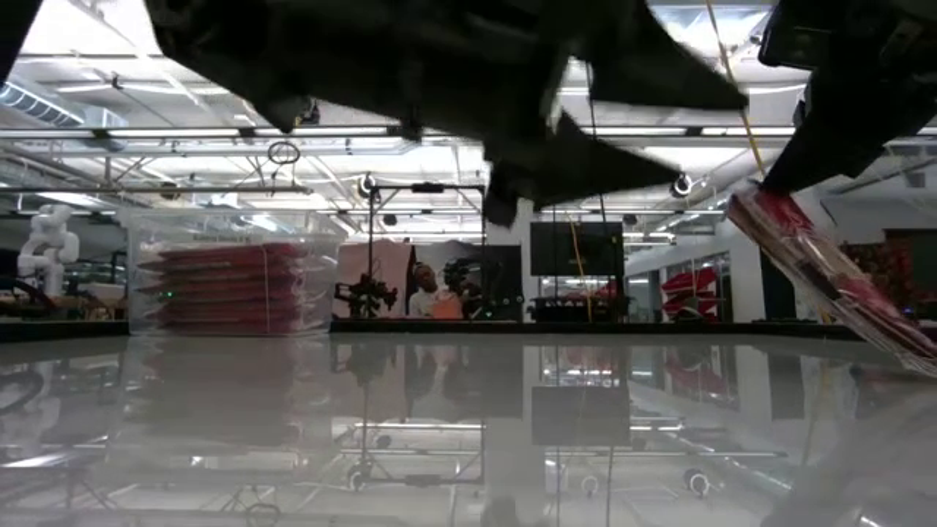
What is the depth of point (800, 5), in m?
0.302
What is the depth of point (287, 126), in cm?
24.2
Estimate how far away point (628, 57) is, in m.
0.181
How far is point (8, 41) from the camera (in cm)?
36.0
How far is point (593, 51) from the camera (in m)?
0.184
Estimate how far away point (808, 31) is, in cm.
31.1
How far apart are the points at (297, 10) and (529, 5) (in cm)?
10.6
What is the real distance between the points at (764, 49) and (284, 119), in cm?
33.9
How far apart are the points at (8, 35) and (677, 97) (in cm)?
47.3
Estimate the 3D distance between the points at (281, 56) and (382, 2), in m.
0.051
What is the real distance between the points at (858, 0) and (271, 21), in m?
0.283
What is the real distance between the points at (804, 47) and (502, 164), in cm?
23.2
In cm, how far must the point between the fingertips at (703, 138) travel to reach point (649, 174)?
3.2
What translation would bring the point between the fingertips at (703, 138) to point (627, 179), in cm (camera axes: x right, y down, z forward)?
-2.9, 1.6, 2.3
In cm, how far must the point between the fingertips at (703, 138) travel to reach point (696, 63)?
4.7
